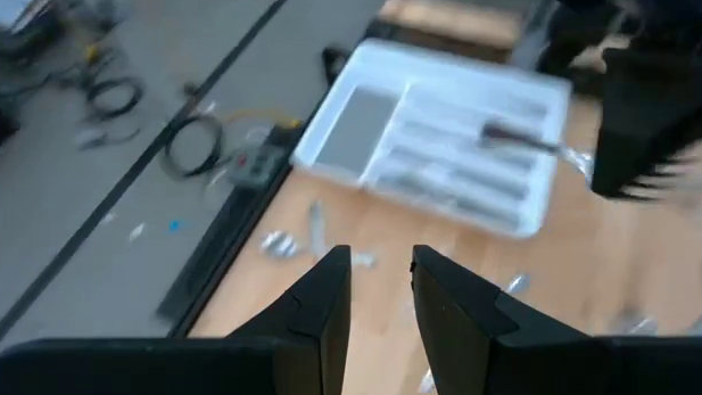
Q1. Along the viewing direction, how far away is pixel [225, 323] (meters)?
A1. 0.53 metres

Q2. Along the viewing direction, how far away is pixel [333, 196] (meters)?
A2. 0.62 metres

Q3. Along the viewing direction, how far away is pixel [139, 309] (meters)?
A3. 1.44 metres

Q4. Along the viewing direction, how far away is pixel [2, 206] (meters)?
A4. 1.75 metres

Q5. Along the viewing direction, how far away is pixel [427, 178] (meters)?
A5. 0.60 metres

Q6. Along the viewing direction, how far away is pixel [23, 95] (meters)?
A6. 2.13 metres

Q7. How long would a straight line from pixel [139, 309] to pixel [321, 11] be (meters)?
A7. 1.86 metres

